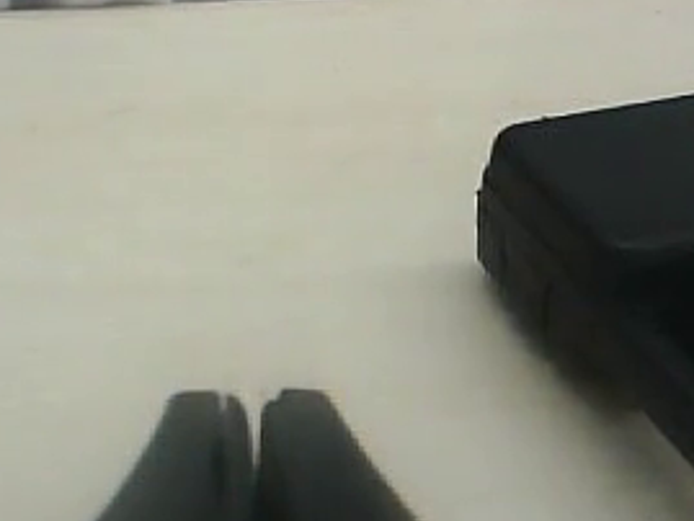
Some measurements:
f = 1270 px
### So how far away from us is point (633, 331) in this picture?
38.4 cm, roughly.

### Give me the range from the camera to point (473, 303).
Roughly 46.2 cm.

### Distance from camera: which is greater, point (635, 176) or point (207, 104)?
Point (207, 104) is further.

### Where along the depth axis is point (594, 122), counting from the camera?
Approximately 45.0 cm.

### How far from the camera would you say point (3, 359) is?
42.2 cm from the camera.

